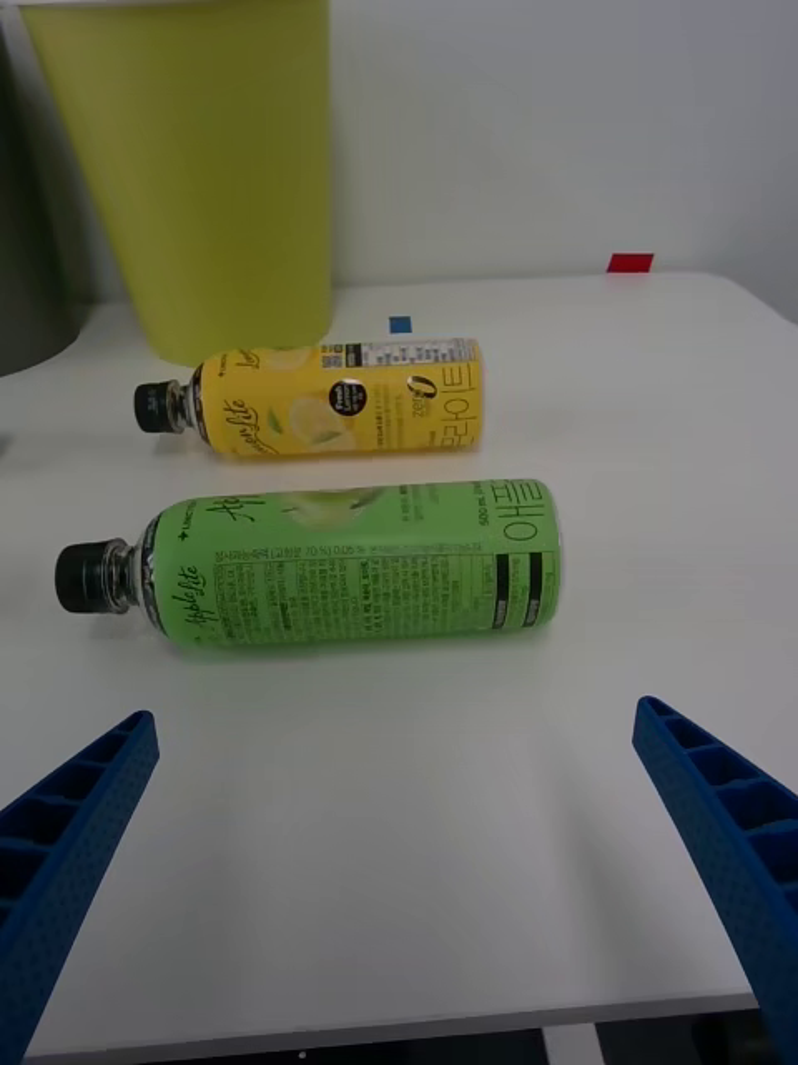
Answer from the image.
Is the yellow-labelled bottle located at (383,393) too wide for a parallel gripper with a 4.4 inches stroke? No
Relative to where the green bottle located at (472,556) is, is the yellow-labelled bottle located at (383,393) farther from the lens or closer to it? Farther
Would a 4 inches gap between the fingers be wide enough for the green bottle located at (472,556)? Yes
